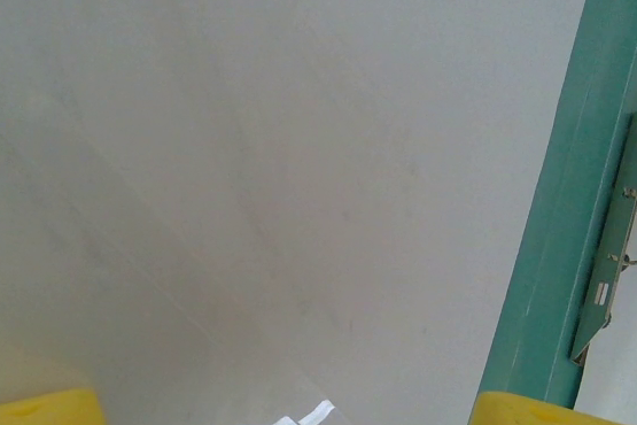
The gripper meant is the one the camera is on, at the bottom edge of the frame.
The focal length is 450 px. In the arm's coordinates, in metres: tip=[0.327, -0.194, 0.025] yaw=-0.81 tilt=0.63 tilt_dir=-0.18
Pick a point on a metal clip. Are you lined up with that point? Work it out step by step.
Metal clip: at (608, 263)
Going straight down, the gripper lands at: (254, 388)
Error right in the picture ≈ 0.149 m
Error up in the picture ≈ 0.021 m
Picture right, in the arm's axes = (cos(yaw), sin(yaw)) = (cos(-0.81), sin(-0.81)) = (0.689, -0.724)
Picture up, in the arm's axes = (-sin(yaw), cos(yaw)) = (0.724, 0.689)
Move = error right · picture right + error up · picture up = 0.149 · (0.689, -0.724) + 0.021 · (0.724, 0.689) = (0.118, -0.093) m
Target = tip + move = (0.327, -0.194) + (0.118, -0.093) = (0.445, -0.287) m
Length of the move = √(0.118² + (-0.093)²) = 0.150 m
Lined up (within 0.02 m)? 0.150 ≥ 0.02, so no
